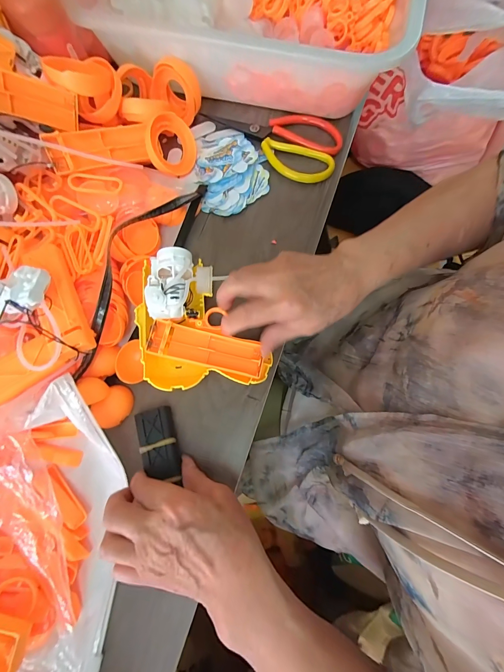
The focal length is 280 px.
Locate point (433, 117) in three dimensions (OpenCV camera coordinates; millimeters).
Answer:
(307, -370, 482)

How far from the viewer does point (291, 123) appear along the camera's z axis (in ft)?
1.169

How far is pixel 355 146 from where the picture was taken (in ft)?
1.949

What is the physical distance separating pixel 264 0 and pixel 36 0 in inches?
9.82

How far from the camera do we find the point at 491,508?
14.3cm

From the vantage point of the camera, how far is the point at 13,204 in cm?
27.3

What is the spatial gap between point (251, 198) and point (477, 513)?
337mm

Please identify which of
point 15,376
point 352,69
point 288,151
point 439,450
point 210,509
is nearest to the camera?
point 439,450

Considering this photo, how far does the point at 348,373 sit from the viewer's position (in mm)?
312

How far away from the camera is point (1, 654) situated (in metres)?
0.216

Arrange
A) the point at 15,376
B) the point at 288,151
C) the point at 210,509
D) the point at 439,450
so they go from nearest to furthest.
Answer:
the point at 439,450 → the point at 210,509 → the point at 15,376 → the point at 288,151

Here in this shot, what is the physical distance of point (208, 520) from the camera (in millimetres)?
208

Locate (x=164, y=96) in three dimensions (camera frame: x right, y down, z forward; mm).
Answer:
(-108, -296, 351)

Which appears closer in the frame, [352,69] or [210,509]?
[210,509]

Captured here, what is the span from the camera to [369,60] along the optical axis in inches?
10.64

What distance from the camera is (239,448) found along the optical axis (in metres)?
0.282

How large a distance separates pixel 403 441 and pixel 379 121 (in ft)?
1.890

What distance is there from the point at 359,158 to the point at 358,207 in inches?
5.78

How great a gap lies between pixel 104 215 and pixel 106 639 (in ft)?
1.275

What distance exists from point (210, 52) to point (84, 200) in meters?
0.204

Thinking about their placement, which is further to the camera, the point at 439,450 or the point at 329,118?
the point at 329,118

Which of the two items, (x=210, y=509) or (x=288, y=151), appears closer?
(x=210, y=509)

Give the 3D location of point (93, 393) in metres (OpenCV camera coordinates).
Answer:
(-0.147, 0.053, 0.262)
